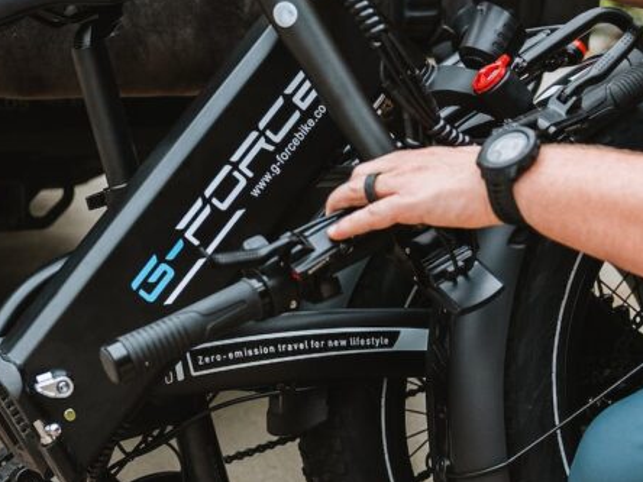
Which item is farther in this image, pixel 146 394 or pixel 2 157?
pixel 2 157

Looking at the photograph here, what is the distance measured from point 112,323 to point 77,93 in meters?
0.80

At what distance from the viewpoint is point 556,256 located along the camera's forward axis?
7.84 feet

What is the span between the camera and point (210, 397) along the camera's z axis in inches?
95.8

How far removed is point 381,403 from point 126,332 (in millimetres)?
417

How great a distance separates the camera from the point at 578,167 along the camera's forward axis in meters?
1.98

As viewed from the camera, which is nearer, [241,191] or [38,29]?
[241,191]

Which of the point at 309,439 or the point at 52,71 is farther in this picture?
the point at 52,71

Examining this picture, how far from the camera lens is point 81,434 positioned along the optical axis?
2.26m

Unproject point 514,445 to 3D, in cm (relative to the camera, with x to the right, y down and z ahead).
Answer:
(28, 29, 234)

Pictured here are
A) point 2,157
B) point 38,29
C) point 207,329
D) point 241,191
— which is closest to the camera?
point 207,329

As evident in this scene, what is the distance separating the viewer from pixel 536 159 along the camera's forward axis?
2.00 meters

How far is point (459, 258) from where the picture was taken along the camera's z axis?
2.27 metres

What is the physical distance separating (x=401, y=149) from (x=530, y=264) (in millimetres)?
296

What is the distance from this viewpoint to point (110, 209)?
2.36 metres

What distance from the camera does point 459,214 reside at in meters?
2.04

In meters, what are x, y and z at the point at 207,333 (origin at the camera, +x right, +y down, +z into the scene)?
(-0.14, 0.11, 2.03)

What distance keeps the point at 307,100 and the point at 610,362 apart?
64cm

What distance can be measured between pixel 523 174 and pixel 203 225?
0.55 meters

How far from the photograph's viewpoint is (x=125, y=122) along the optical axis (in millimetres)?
2449

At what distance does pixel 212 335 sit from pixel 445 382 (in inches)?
17.0

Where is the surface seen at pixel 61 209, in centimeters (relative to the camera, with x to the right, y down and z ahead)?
(-64, -8, 413)

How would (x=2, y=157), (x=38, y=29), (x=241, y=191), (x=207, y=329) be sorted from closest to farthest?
(x=207, y=329), (x=241, y=191), (x=38, y=29), (x=2, y=157)
